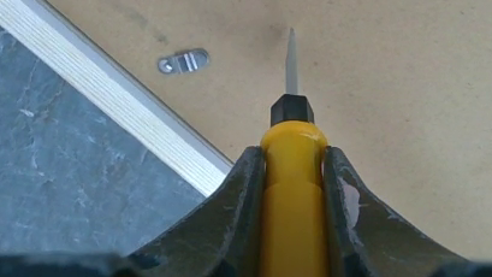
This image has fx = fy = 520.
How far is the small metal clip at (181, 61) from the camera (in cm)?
22.0
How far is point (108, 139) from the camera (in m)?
0.246
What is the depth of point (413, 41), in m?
0.205
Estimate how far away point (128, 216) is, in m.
0.263
